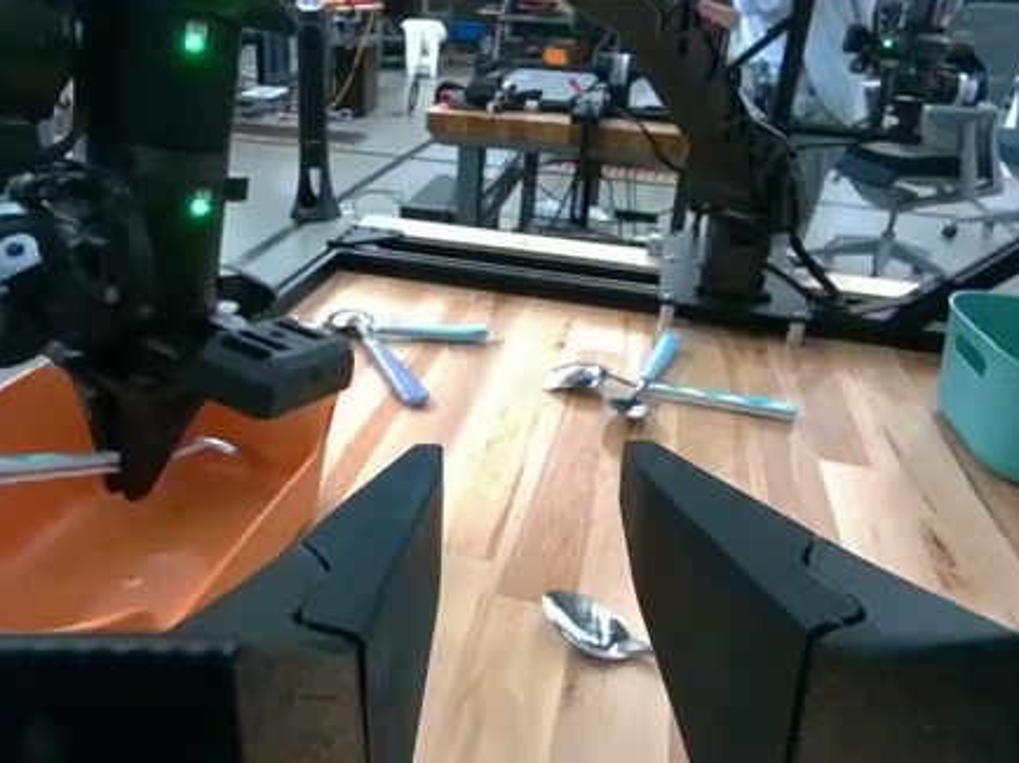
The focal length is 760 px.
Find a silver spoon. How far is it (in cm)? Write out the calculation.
Location: (590, 625)
Edges: (550, 592), (626, 659)
Span in pixels = √((626 - 550)² + (659 - 592)²) = 101 px
True span ≈ 4.2 cm
Distance = focal length · true span / span in pixels = 760 · 4.2 / 101 = 31.6 cm
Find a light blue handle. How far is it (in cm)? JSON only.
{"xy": [667, 343], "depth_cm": 60.7}
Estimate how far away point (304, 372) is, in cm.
27.3
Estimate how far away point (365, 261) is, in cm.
73.5
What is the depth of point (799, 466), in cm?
47.1
